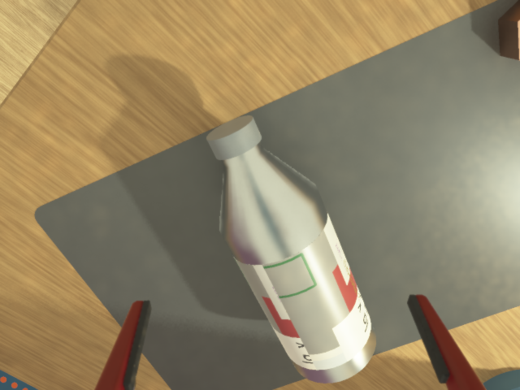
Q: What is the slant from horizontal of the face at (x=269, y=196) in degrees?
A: 34
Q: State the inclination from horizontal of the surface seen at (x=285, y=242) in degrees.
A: 10
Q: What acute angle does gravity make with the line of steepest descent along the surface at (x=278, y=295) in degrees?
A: 68
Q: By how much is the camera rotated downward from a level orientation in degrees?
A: 64
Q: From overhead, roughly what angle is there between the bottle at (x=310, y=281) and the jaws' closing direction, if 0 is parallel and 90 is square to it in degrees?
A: 67
